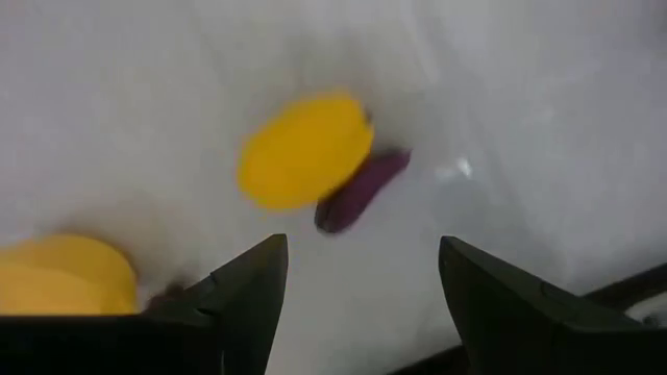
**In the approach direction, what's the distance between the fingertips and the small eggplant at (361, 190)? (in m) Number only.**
0.058

